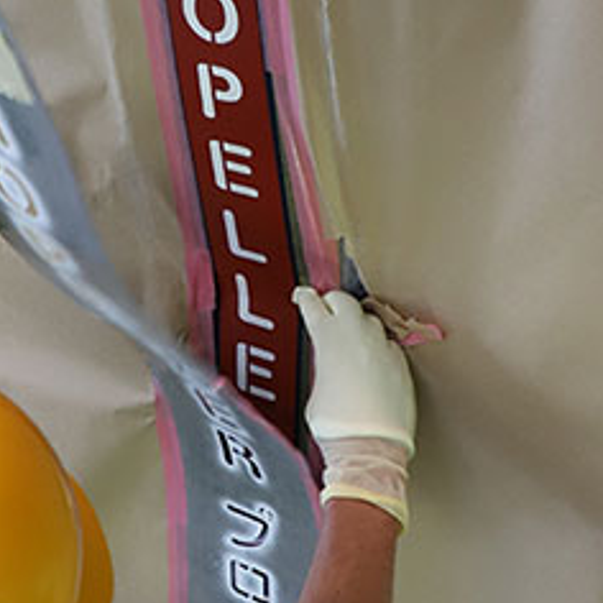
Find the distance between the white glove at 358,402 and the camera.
125.9 centimeters

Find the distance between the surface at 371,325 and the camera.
125.1 centimeters

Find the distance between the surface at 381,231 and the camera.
120.4 centimeters

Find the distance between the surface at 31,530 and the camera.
113.4 centimeters

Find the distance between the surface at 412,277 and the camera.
122.0 centimeters

